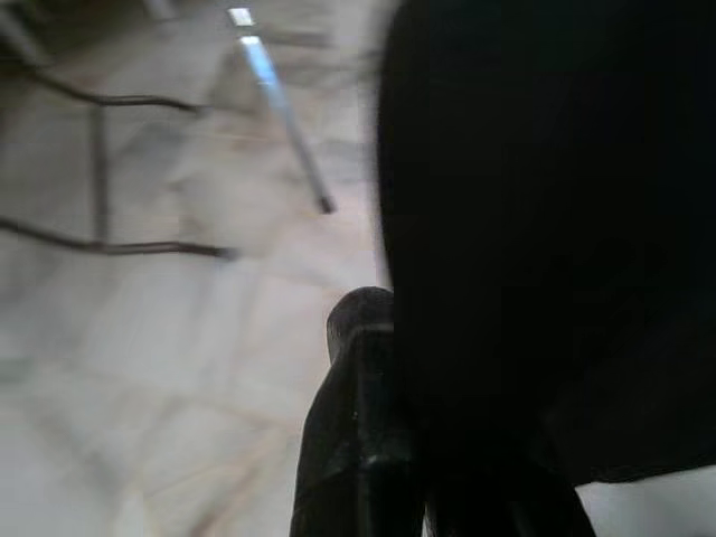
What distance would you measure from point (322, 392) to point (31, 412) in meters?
1.00

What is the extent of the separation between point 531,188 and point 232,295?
850 millimetres

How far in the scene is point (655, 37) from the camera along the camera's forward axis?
2.76 inches

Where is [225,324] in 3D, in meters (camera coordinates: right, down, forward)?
(-0.257, 0.102, 0.847)

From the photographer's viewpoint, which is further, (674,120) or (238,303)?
(238,303)

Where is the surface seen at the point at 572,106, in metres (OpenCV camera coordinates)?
(0.033, -0.026, 0.071)

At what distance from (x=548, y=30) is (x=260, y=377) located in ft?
2.58

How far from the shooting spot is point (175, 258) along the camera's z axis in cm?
93.0

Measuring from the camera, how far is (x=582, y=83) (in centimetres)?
7.1

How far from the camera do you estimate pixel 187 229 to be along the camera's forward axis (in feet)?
3.16

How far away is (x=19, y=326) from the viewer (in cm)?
91.2

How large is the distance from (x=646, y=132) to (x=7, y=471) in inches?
41.70

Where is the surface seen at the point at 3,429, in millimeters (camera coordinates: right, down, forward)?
(-657, 290, 827)

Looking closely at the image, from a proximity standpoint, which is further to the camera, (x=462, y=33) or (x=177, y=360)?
(x=177, y=360)

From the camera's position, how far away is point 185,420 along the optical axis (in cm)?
78.6

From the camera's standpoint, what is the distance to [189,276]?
90.4 cm

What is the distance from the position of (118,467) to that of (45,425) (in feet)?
0.57

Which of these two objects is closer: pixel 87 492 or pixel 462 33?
pixel 462 33

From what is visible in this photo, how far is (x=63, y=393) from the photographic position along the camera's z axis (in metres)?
0.84

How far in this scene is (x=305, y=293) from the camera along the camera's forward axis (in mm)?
851

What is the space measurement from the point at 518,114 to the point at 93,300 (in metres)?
1.02
